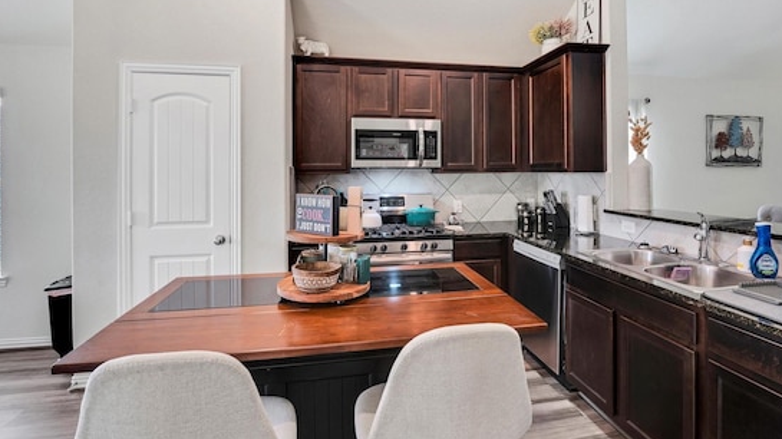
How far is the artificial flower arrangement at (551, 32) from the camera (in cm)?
327.7
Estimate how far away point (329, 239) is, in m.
1.526
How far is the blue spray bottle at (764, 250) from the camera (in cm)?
175.2
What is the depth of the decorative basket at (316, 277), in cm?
156.6
